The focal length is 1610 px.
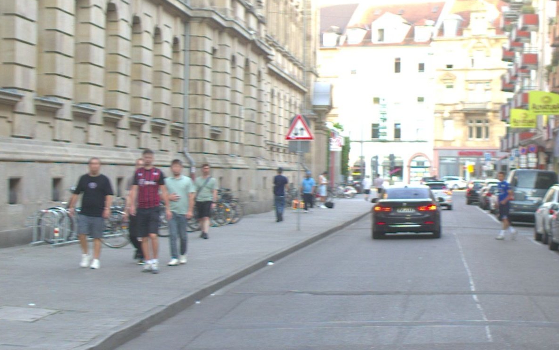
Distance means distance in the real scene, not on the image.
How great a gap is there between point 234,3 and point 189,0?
7.20m

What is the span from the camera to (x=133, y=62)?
40.8 meters

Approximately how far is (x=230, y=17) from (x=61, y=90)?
18.9 m

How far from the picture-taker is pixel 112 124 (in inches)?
1516

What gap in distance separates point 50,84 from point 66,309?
1498 cm

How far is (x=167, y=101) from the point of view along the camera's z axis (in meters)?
47.4

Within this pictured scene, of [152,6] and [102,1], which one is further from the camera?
[152,6]

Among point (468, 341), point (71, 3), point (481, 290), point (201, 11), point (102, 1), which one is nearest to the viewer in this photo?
point (468, 341)

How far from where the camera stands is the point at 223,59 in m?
52.4

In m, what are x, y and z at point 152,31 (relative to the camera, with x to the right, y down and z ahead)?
(-3.46, -3.88, 44.03)

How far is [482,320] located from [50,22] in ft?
60.4

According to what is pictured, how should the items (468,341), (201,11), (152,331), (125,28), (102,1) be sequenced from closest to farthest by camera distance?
1. (468,341)
2. (152,331)
3. (102,1)
4. (125,28)
5. (201,11)

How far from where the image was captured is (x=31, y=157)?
2990 centimetres

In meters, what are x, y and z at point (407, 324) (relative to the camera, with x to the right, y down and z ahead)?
(1.37, 1.58, 17.20)

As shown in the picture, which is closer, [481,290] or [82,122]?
[481,290]

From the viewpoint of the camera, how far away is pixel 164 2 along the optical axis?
147 ft

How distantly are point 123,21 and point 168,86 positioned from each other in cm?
691

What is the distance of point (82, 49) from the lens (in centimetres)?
3500

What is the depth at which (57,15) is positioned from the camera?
3397cm

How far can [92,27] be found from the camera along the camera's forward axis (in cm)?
3730

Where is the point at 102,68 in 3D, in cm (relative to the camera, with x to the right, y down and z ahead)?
(-412, -245, 3737)

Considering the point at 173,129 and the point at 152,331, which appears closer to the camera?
the point at 152,331

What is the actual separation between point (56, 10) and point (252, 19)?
2467 centimetres
